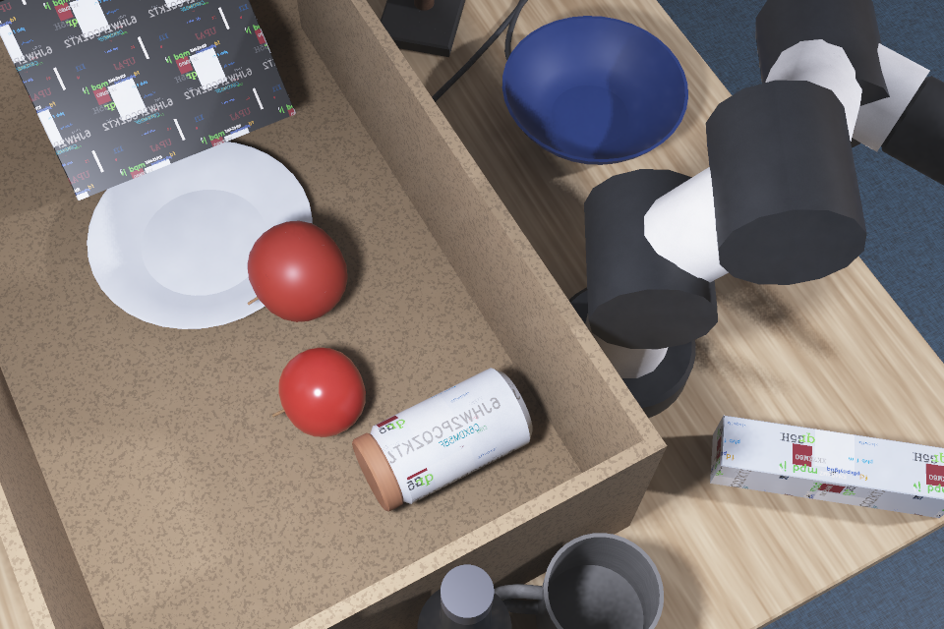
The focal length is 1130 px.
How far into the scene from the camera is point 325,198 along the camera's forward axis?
3.370 ft

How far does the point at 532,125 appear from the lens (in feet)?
3.464

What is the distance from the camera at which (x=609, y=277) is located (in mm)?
775

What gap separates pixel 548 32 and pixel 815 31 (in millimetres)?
310

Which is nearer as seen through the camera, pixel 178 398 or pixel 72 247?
pixel 178 398

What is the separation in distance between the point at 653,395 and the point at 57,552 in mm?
464

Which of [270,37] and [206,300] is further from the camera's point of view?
[270,37]

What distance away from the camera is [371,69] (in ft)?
3.134

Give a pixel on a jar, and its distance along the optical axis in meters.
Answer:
[443,438], 0.848 meters

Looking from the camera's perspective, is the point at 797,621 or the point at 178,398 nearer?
the point at 178,398

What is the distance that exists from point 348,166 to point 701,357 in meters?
0.365

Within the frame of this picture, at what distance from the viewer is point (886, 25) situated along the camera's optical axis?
216.4 cm

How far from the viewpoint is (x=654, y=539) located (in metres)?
0.885

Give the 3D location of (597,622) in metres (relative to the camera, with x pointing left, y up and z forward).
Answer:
(-0.095, -0.232, 0.849)

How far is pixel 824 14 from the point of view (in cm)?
83.6

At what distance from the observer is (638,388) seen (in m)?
0.908

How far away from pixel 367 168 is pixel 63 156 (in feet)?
0.873

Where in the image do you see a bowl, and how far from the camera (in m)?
(595, 89), 1.092 m

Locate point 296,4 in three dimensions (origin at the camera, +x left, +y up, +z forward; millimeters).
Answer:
(171, 301, 1095)
